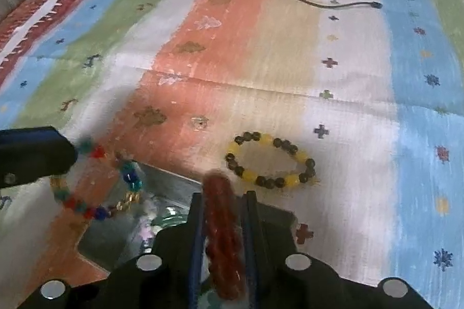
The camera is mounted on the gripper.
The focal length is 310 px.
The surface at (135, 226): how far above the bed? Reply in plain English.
Its height is 1.7 cm.
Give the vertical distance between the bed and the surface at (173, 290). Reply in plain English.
It's 18.4 cm up.
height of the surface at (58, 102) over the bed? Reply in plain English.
Its height is 0.0 cm.
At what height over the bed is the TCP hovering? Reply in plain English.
I'd estimate 13.8 cm.
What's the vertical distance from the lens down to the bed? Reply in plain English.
The camera is at 26.3 cm.
